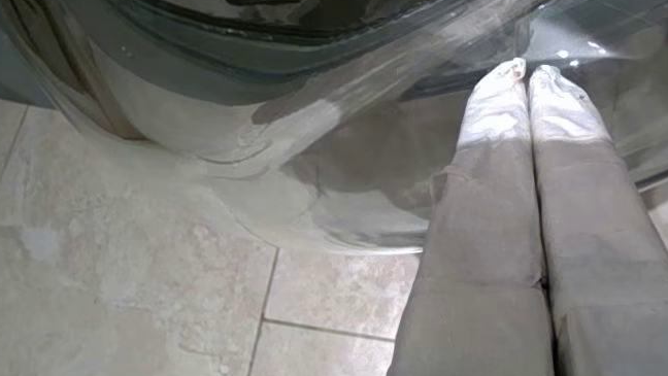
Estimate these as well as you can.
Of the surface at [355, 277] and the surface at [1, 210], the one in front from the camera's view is the surface at [355, 277].
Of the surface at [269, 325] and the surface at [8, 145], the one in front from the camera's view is the surface at [269, 325].
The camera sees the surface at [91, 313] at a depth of 790 mm.
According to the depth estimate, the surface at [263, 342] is 737 mm from the camera.
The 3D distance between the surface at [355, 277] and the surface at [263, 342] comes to 114 mm.
